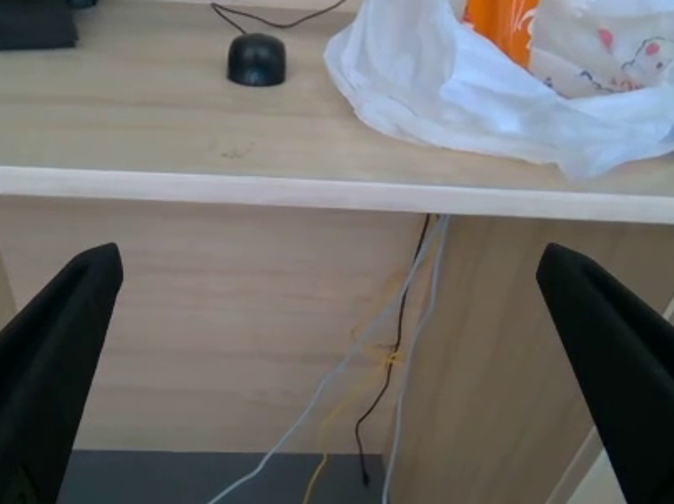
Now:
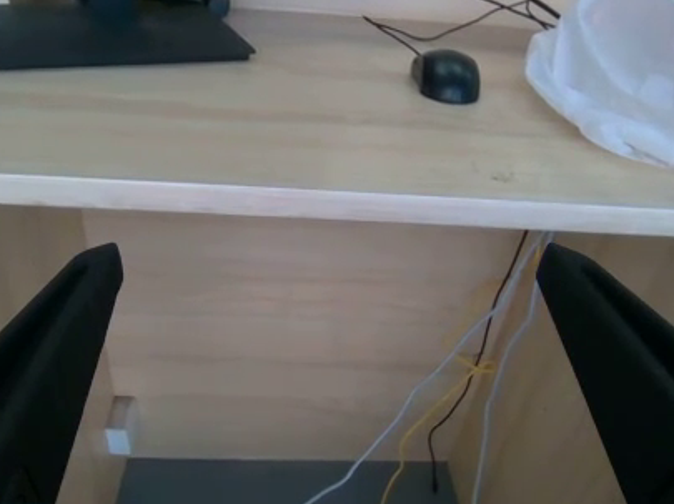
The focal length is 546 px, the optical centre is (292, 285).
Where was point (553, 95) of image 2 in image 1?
[339, 77]
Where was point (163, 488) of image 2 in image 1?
[91, 476]
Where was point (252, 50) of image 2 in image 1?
[76, 37]
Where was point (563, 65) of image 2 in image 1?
[353, 48]
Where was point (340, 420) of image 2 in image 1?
[265, 410]
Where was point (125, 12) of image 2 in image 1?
out of view
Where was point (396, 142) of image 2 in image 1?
[153, 122]
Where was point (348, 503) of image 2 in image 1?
[273, 493]
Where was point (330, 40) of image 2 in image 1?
[179, 28]
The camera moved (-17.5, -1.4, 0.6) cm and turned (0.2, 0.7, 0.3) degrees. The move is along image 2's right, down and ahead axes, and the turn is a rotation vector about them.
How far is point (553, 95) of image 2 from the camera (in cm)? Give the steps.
In image 1: (339, 77)
Lens distortion: small
With the camera's turn undone = (339, 77) rotated by (-0.2, -0.7, -0.3) degrees = (331, 79)
Parallax in x = 331 - 553 = -222 px
Pixels from centre = 331 - 292 = 39 px
Depth = (focal length · move right - pixels from centre · move ahead) / parallax = (546 · (-17.5) - 39 · 0.6) / (-222) = (-9555 - 23.4) / (-222) = -9578.4 / (-222) = 43.1 cm
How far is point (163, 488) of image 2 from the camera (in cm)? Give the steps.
In image 1: (91, 476)
Lens distortion: small
With the camera's turn undone = (91, 476) rotated by (-0.2, -0.7, -0.3) degrees = (84, 480)
Parallax in x = 84 - 163 = -79 px
Pixels from centre = 84 - 292 = -208 px
Depth = (focal length · move right - pixels from centre · move ahead) / parallax = (546 · (-17.5) - (-208) · 0.6) / (-79) = (-9555 - (-124.8)) / (-79) = -9430.2 / (-79) = 119.4 cm
